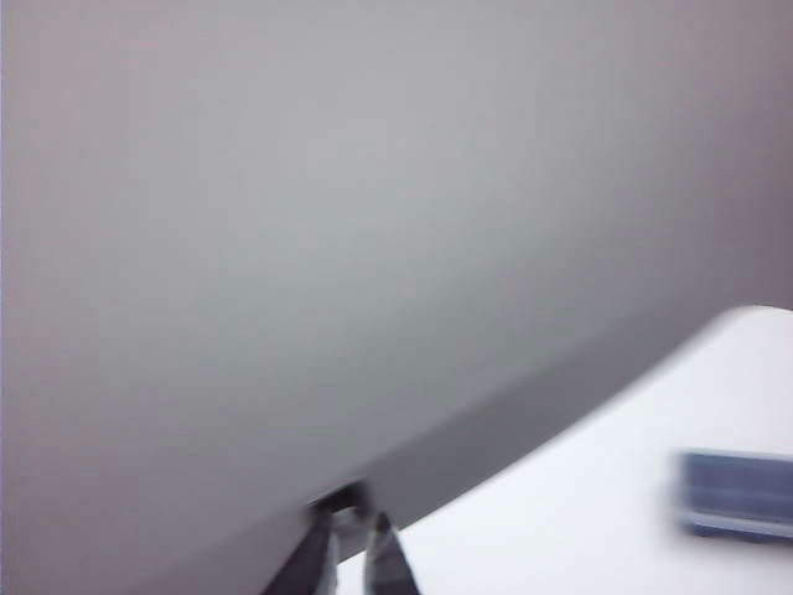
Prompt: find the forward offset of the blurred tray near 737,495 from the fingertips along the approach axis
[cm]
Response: 23.4 cm.

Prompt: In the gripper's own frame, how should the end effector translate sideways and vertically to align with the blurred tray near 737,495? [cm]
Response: Right 25.2 cm, down 25.1 cm.

